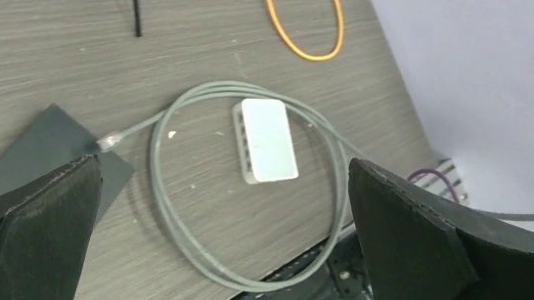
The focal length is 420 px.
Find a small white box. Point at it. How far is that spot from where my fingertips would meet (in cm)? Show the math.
Where the fingertips would meet: at (223, 168), depth ~ 14.9 cm
Small white box: at (260, 117), depth ~ 52.7 cm
Ahead = object depth - fingertip depth = 52.7 - 14.9 = 37.8 cm
Right of the fingertips ~ 4.0 cm
Down from the fingertips ~ -1.8 cm
Straight-line distance = sqrt(ahead**2 + right**2 + down**2) = sqrt(37.8**2 + 4.0**2 + (-1.8)**2) = 38.1 cm
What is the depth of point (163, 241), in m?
0.43
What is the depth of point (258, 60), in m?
0.58
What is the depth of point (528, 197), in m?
0.71
